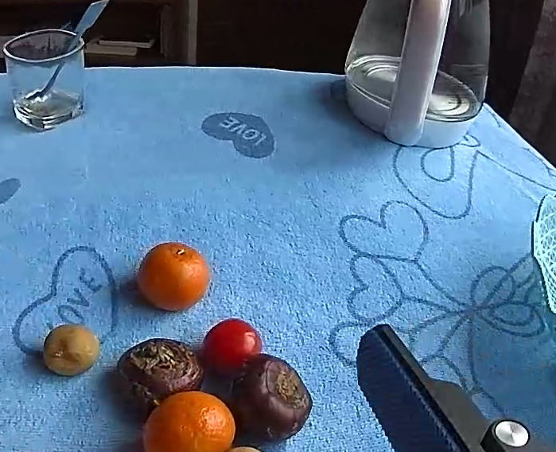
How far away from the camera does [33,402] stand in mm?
206

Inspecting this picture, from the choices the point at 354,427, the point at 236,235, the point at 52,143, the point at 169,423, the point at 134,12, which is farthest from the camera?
the point at 134,12

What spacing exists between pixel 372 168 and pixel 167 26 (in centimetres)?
155.7

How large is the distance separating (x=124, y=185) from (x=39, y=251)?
3.50 inches

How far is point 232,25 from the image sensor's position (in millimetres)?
1867

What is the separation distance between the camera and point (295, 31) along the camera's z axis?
6.220 feet

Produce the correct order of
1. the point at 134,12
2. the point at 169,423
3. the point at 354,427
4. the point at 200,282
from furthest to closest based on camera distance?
1. the point at 134,12
2. the point at 200,282
3. the point at 354,427
4. the point at 169,423

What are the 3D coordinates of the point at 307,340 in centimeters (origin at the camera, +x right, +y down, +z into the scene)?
(1.8, 6.4, 27.1)

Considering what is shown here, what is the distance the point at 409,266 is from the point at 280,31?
1.769 meters

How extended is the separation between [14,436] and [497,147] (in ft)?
1.657

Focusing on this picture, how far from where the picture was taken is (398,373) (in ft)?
0.319

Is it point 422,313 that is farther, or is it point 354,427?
point 422,313

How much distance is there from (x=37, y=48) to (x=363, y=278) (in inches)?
13.73

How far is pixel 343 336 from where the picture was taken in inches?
10.88

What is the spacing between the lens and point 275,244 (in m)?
0.324

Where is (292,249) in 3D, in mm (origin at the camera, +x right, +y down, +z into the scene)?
(10, 15, 323)

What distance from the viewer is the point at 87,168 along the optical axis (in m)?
0.356

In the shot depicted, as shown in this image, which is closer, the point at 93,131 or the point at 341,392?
the point at 341,392

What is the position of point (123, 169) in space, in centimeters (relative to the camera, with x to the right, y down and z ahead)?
(-11.8, -4.3, 36.1)

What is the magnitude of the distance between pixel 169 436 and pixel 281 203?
0.207 m

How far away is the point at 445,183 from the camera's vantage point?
1.350 feet

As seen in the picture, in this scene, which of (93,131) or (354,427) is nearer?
(354,427)

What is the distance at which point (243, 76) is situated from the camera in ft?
1.740
